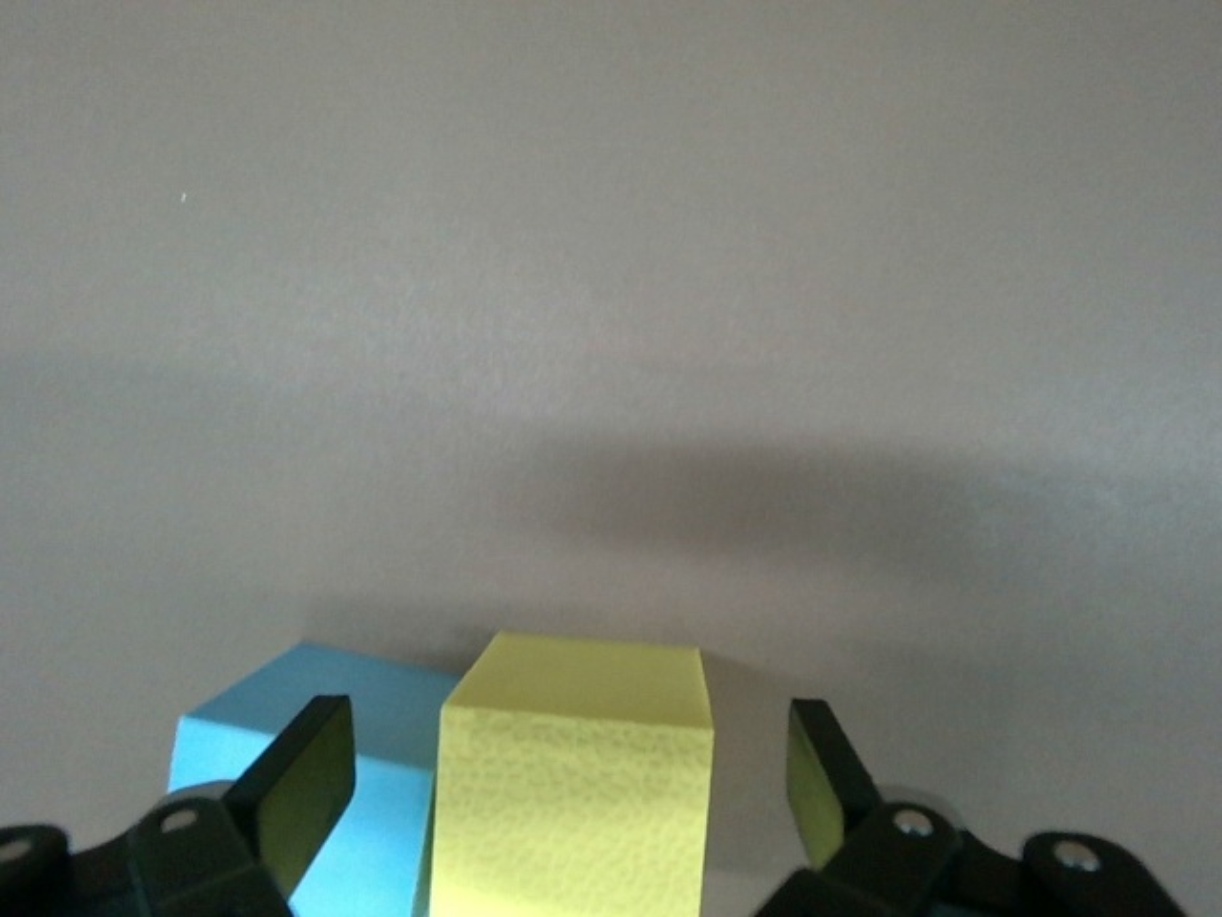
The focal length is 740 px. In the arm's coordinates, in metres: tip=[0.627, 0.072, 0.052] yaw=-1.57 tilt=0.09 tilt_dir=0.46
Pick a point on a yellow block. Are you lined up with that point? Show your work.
Yellow block: pixel (575, 759)
Spot straight below the gripper: (570, 746)
Gap right in the picture ~ 0.002 m
Gap up in the picture ~ -0.001 m
Picture right, in the arm's axes = (cos(yaw), sin(yaw)) = (cos(-1.57), sin(-1.57)) = (0.001, -1.000)
Picture up, in the arm's axes = (-sin(yaw), cos(yaw)) = (1.000, 0.001)
Move = gap right * picture right + gap up * picture up = 0.002 * (0.001, -1.000) + (-0.001) * (1.000, 0.001) = (-0.001, -0.002) m
Target = tip + move = (0.627, 0.072) + (-0.001, -0.002) = (0.626, 0.070) m
Distance to move = sqrt((-0.001)**2 + (-0.002)**2) = 0.002 m
Lined up (within 0.02 m)? 0.002 < 0.02, so yes
